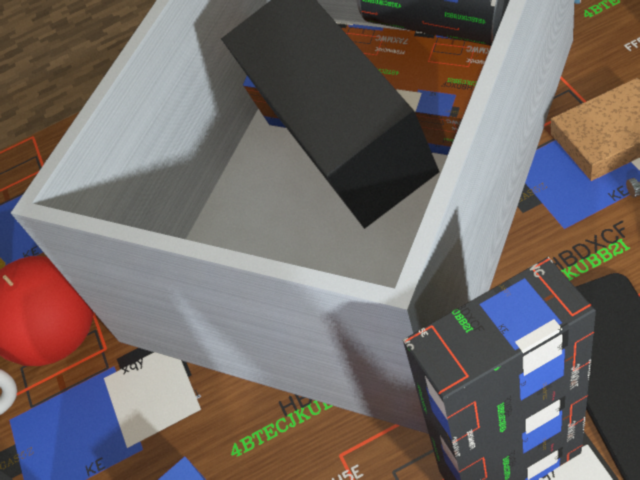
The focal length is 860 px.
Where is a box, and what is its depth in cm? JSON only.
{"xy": [334, 105], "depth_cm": 56.0}
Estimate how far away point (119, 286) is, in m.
0.564
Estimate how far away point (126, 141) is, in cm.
60.6
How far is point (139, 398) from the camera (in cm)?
63.3
